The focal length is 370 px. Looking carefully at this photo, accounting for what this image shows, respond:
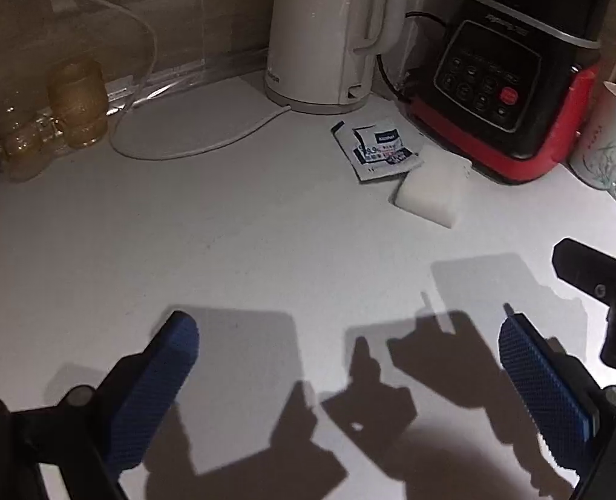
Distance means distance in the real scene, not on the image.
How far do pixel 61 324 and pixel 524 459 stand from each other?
14.05 inches

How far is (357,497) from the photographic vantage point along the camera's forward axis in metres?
0.190

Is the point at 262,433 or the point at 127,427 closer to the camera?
the point at 127,427

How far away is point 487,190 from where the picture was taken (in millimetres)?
381

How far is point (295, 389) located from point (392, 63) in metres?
0.441

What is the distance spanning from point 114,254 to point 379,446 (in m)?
0.255

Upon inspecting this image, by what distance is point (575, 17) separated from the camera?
0.263 meters

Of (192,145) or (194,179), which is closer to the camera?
(194,179)

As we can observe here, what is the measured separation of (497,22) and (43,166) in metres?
0.545

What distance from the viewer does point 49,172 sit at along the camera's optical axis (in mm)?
354

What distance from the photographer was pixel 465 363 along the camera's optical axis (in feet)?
0.821

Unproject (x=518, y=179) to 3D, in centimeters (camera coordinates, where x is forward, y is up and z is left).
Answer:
(37.5, 7.9, -24.1)

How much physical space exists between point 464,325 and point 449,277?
48 millimetres

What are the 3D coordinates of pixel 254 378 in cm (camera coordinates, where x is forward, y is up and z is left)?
(23.8, -8.6, 3.7)

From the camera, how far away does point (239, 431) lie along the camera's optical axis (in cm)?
21.4

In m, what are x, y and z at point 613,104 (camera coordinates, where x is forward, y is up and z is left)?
(0.324, 0.177, -0.381)

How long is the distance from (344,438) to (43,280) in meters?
0.274

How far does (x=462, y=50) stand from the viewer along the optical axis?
35.9 centimetres

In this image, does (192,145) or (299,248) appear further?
(192,145)

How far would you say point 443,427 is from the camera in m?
0.219

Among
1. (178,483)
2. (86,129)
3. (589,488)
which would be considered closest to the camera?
(589,488)

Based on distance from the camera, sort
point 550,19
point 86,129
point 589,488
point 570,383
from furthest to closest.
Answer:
point 86,129 → point 550,19 → point 570,383 → point 589,488

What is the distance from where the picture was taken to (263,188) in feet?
1.169
